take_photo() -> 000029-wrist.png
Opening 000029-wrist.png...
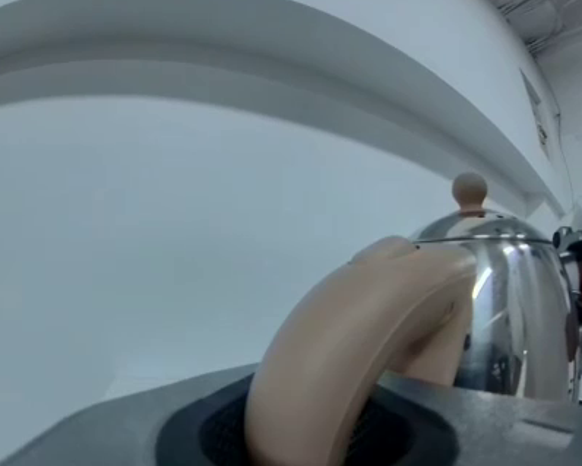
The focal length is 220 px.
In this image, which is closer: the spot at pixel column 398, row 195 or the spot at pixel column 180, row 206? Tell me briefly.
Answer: Closer: the spot at pixel column 180, row 206
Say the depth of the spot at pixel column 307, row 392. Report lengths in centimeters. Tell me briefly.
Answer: That's 6.6 cm.
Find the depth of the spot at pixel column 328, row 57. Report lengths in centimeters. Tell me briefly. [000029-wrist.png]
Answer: Estimated at 42.8 cm.
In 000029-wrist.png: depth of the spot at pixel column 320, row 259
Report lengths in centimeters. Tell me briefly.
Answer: It's 42.0 cm away.
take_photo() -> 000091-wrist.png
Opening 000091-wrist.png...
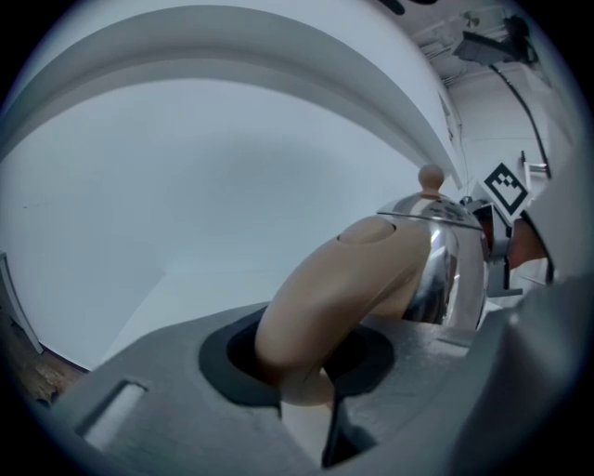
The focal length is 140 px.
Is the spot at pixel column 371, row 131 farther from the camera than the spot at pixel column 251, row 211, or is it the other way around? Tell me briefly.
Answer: the spot at pixel column 371, row 131
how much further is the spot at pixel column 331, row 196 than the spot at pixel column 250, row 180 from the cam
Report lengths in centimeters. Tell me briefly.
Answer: About 10.4 cm further away.
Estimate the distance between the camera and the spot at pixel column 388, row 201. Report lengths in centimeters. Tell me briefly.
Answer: The depth is 56.3 cm.
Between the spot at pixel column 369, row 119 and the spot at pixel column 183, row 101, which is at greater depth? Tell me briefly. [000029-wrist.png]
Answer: The spot at pixel column 369, row 119 is further away.
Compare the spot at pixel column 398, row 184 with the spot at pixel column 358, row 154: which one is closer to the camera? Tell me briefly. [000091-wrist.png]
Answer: It's the spot at pixel column 358, row 154.
